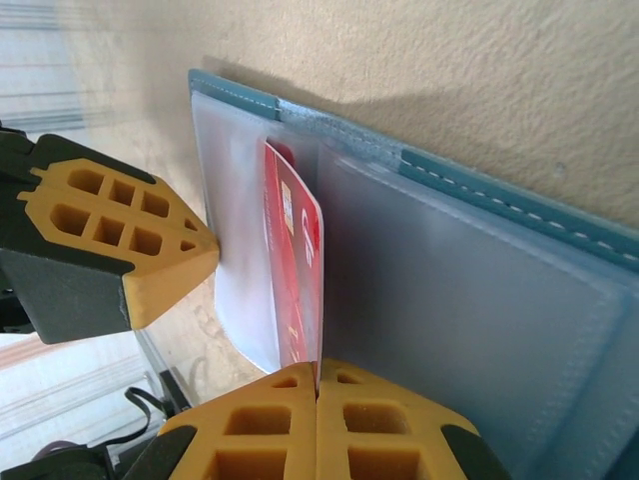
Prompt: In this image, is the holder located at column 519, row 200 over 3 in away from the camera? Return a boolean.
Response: False

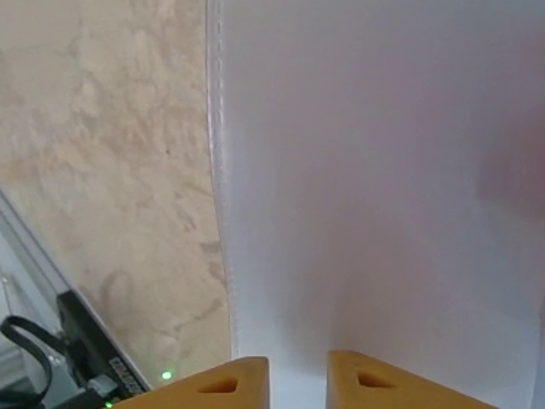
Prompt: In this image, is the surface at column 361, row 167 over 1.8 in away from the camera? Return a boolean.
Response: True

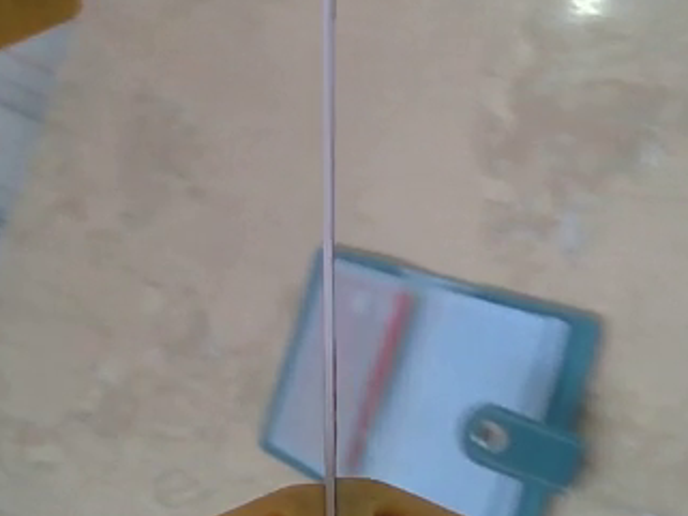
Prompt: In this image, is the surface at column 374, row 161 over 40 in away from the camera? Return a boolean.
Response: False

